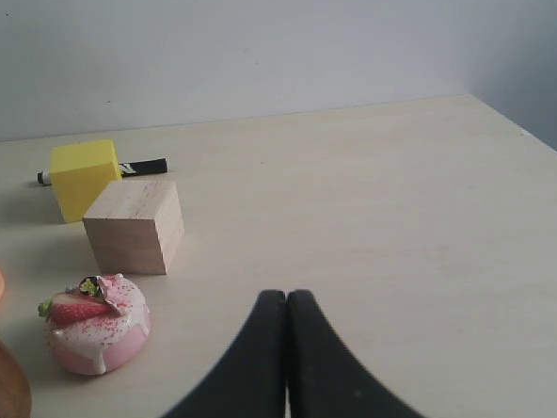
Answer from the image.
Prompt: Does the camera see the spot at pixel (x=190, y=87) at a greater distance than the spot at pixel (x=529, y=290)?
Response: Yes.

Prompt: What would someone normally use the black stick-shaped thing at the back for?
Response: Writing or drawing

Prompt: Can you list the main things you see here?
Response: Yellow block, wooden block, black marker, pink toy cake

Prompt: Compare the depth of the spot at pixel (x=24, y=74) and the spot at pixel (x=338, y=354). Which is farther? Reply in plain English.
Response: the spot at pixel (x=24, y=74)

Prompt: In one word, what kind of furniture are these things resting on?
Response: Table

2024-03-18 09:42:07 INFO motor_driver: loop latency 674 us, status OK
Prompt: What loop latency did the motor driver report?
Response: The motor driver reported a loop latency of 674 us.

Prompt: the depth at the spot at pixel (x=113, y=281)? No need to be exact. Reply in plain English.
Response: 34 cm, roughly.

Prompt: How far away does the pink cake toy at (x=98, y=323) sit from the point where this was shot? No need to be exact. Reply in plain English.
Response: The depth is 30 cm.

